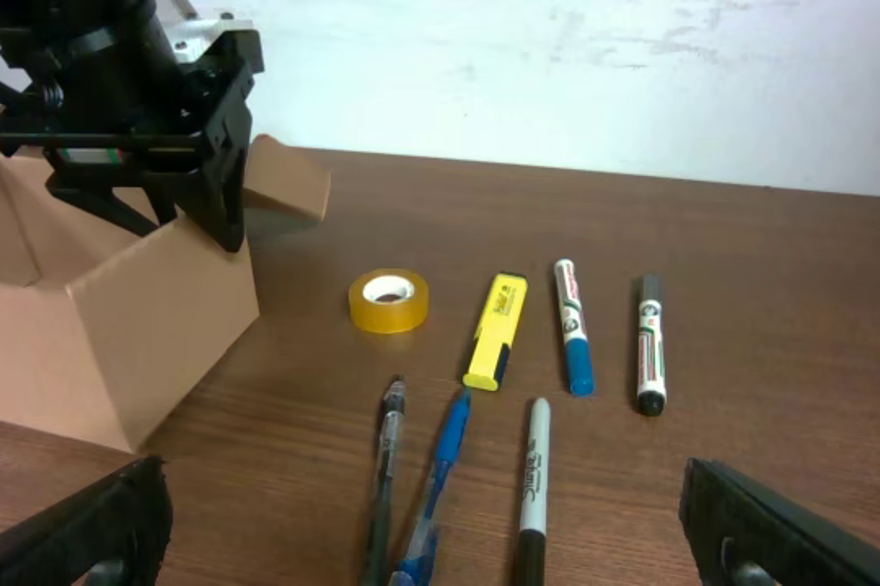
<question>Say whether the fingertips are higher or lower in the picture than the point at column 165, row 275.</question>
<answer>Lower</answer>
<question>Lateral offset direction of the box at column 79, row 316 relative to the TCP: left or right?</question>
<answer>Left</answer>
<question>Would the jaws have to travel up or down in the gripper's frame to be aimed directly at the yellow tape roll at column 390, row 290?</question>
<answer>Down</answer>
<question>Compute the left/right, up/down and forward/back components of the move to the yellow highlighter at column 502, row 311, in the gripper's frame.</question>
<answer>4.8 cm to the right, then 9.4 cm down, then 25.7 cm forward</answer>
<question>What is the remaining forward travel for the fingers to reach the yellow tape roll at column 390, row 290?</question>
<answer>Around 27.8 cm</answer>
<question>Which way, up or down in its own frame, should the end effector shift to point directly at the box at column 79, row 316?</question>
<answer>Down</answer>
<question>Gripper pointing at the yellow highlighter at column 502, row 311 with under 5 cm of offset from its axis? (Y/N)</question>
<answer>N</answer>
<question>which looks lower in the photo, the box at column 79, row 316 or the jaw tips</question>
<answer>The jaw tips</answer>
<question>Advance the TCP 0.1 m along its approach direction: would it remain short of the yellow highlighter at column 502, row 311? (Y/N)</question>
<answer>Y</answer>
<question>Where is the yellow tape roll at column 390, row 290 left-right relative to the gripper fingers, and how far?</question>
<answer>3.1 cm to the left</answer>
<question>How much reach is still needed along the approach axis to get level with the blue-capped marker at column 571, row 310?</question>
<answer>Around 25.6 cm</answer>
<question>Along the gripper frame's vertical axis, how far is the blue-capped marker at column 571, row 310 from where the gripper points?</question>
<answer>9.3 cm down</answer>
